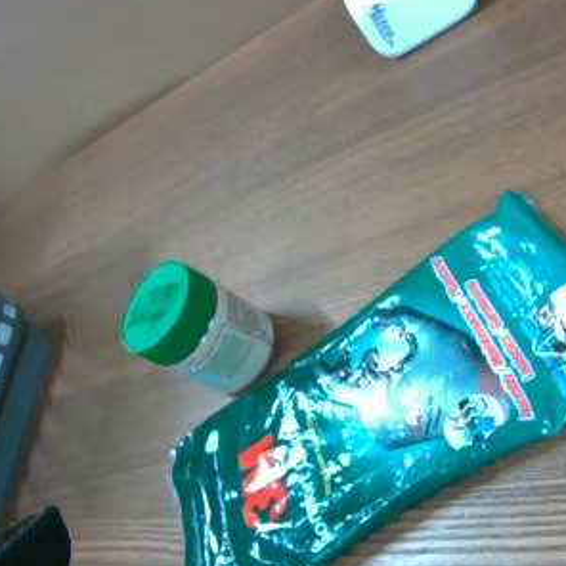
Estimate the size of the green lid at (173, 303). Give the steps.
Actual size ≈ 6.1 cm
Opposite edges: (147, 357), (191, 269)
Apparent size = sqrt((191 - 147)^2 + (357 - 269)^2) = 98 px
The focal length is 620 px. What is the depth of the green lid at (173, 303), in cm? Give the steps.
Depth = focal length * actual size / apparent size = 620 * 6.1 / 98 = 38.6 cm
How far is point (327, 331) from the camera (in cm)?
41.6
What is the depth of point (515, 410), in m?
0.300
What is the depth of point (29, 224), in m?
0.837
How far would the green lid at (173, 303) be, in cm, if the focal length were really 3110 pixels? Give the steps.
Depth = focal length * actual size / apparent size = 3110 * 6.1 / 98 = 193.6 cm
